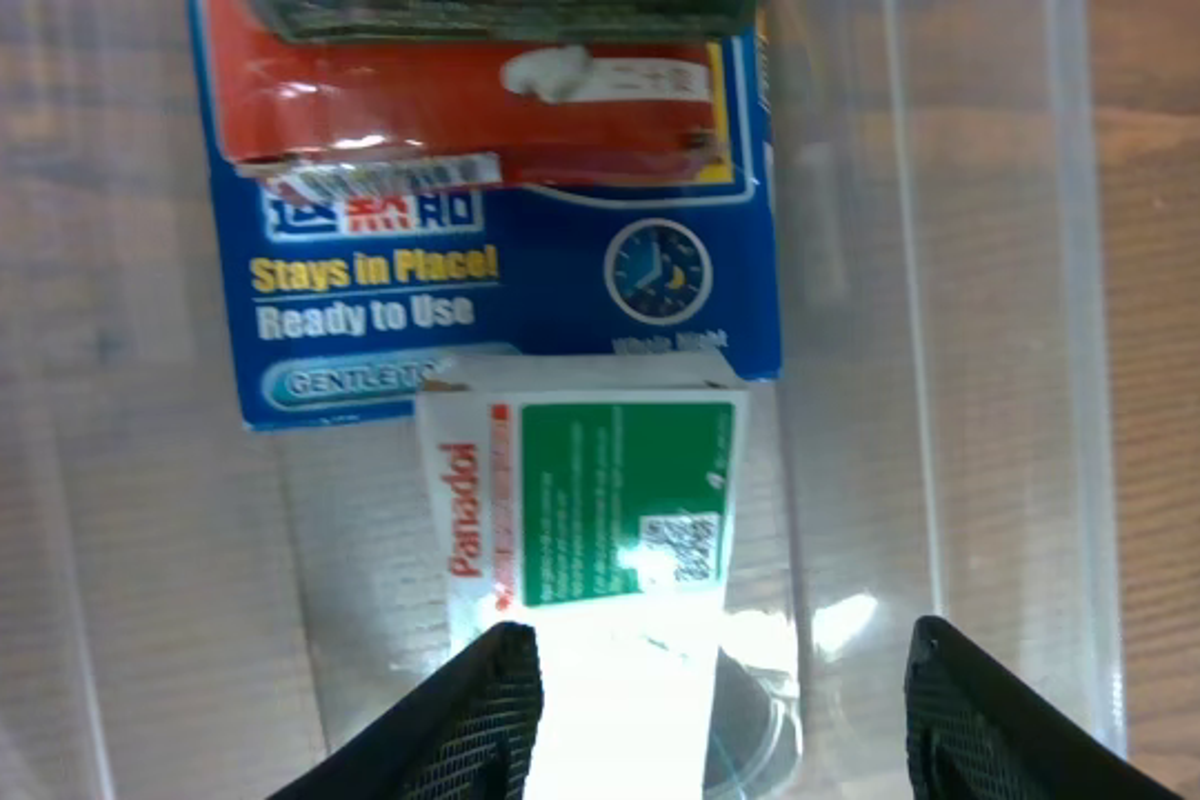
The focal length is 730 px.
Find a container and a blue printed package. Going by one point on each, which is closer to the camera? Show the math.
Container: at (218, 596), depth ≈ 15.7 cm
Blue printed package: at (381, 285), depth ≈ 12.7 cm
Compare the depths: 12.7 < 15.7
Closer to the camera: blue printed package
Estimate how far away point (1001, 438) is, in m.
0.19
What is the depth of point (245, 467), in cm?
15.7
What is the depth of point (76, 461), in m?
0.15
